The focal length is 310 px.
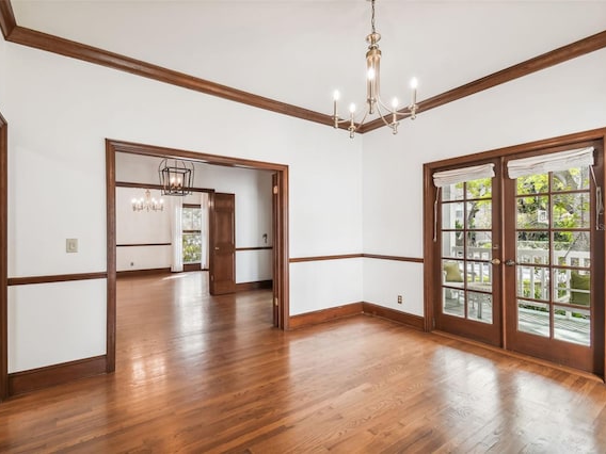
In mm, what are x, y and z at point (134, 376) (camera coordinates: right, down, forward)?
(-1557, 1388, 2819)

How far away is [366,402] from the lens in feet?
7.90

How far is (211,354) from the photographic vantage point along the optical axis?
335 centimetres

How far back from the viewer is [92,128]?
2846 millimetres

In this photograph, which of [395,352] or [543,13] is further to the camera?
[395,352]

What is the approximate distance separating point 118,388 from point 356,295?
11.2 ft

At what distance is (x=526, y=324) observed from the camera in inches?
131

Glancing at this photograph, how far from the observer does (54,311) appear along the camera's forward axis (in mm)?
2657

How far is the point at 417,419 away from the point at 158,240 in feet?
31.7

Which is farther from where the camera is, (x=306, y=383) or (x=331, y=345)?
(x=331, y=345)

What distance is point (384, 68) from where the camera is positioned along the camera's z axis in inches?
128

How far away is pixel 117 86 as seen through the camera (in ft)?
9.77

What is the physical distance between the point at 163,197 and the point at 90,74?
25.6ft

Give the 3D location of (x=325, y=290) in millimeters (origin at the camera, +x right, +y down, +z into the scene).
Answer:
(338, 946, 4607)

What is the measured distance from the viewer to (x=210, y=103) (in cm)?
357

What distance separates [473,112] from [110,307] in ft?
14.6

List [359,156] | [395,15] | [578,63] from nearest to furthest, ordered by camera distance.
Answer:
[395,15] < [578,63] < [359,156]

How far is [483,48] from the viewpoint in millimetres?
2914

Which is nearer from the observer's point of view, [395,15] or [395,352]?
[395,15]

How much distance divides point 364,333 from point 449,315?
1.10m

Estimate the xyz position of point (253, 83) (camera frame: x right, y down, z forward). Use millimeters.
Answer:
(-572, -1646, 3530)

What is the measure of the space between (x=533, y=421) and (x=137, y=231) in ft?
33.6

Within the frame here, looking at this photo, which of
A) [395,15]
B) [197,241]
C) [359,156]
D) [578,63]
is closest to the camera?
[395,15]
